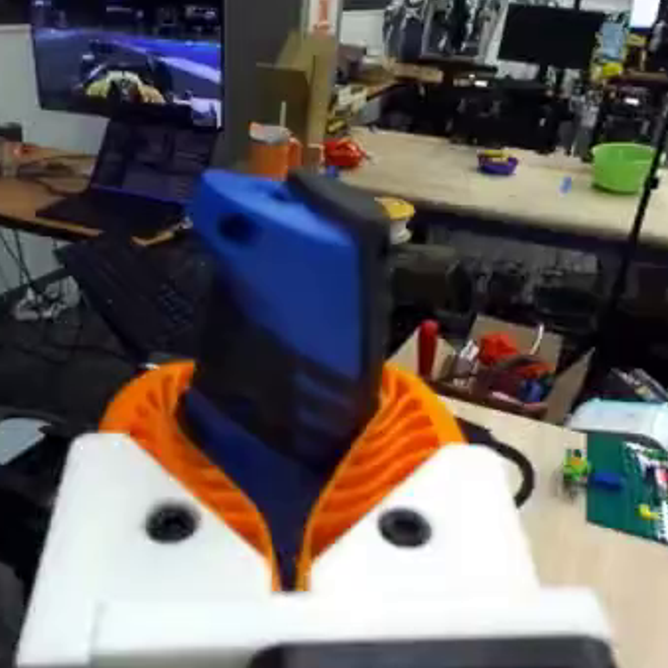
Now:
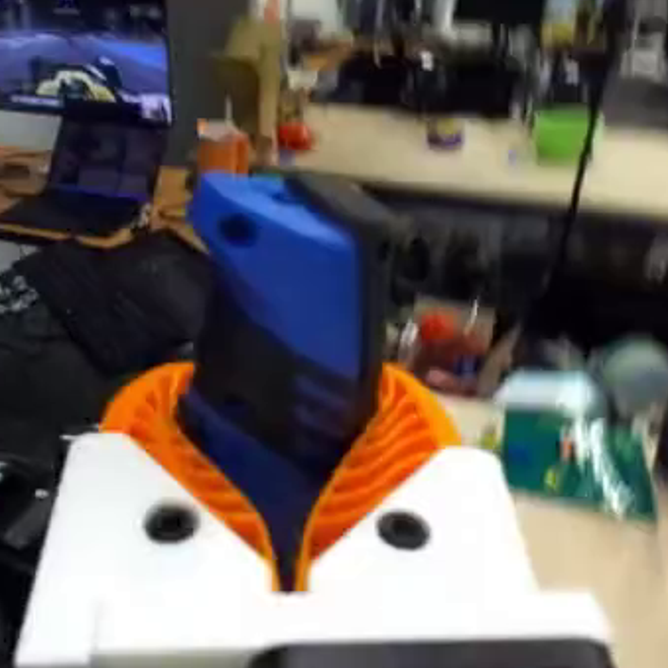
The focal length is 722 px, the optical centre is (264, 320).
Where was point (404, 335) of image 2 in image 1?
[463, 354]
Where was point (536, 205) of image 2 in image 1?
[591, 233]
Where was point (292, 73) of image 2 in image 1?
[340, 91]
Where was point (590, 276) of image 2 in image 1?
[645, 313]
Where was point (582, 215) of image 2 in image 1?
[642, 247]
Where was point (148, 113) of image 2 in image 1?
[198, 116]
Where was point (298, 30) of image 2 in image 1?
[344, 54]
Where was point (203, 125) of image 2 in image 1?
[256, 127]
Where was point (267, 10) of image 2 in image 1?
[318, 27]
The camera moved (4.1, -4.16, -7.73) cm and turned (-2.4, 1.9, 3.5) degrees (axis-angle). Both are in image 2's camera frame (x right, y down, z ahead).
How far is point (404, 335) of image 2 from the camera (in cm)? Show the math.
Same point in image 1: (463, 354)
Lens distortion: small
Corrected for the turn = (463, 354) rotated by (2.4, -1.9, -3.5) degrees = (438, 312)
Parallax in x = 438 - 404 = 34 px
Pixels from centre = 438 - 264 = 174 px
Depth = (focal length * move right - pixels from centre * move ahead) / parallax = (722 * 4.1 - 174 * (-7.73)) / 34 = (2960.2 - (-1345.02)) / 34 = 4305.22 / 34 = 126.6 cm
